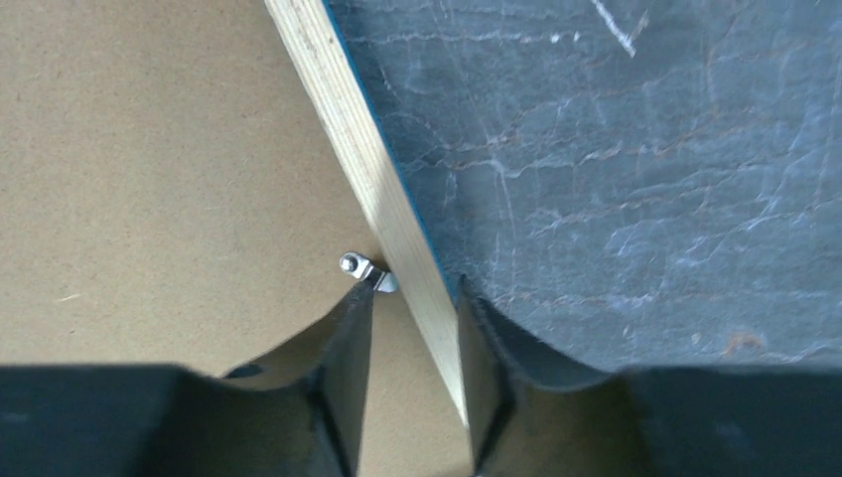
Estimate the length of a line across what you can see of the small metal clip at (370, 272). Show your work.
Real span ~ 2.3 cm
Edge pixels: (341, 256), (396, 288)
Apparent span = sqrt((396 - 341)**2 + (288 - 256)**2) = 64 px
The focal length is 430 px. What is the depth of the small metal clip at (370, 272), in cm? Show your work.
Depth = focal length * real span / apparent span = 430 * 2.3 / 64 = 15.5 cm
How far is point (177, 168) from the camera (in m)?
0.14
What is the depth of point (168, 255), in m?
0.15
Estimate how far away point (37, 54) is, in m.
0.12
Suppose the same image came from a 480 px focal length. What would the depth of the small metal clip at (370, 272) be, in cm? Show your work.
Depth = focal length * real span / apparent span = 480 * 2.3 / 64 = 17.2 cm
